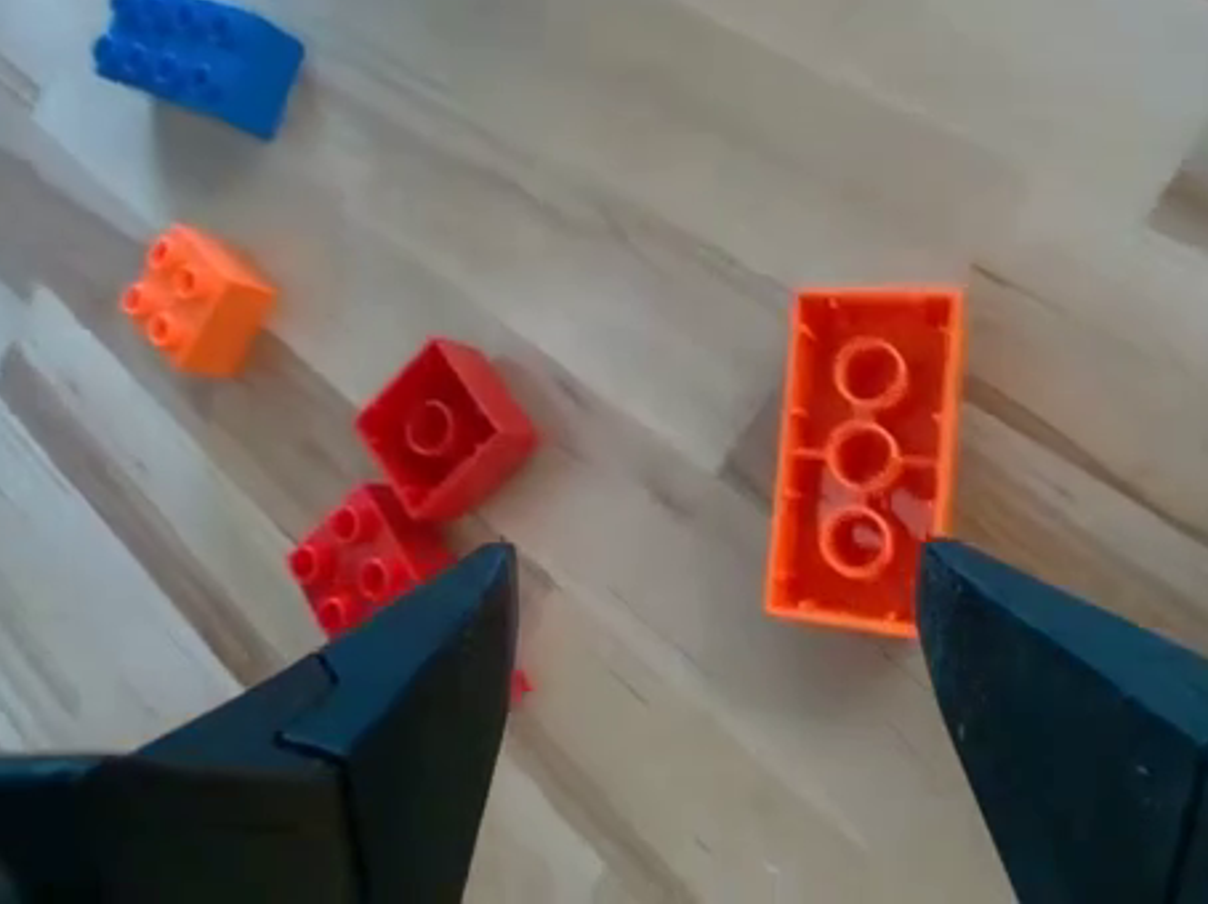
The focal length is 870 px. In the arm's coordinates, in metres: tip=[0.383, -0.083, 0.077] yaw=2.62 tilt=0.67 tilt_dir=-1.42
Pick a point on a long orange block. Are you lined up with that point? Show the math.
Long orange block: at (866, 461)
Spot straight below the gripper: (847, 571)
Error right in the picture: about 0.004 m
Error up in the picture: about 0.022 m
Picture right, in the arm's axes = (cos(yaw), sin(yaw)) = (cos(2.62), sin(2.62)) = (-0.867, 0.498)
Picture up, in the arm's axes = (-sin(yaw), cos(yaw)) = (-0.498, -0.867)
Move = error right * picture right + error up * picture up = 0.004 * (-0.867, 0.498) + 0.022 * (-0.498, -0.867) = (-0.014, -0.017) m
New position = tip + move = (0.383, -0.083) + (-0.014, -0.017) = (0.369, -0.100) m
Length of the move = sqrt((-0.014)^2 + (-0.017)^2) = 0.022 m
Lined up (within 0.02 m)? 0.022 >= 0.02, so no
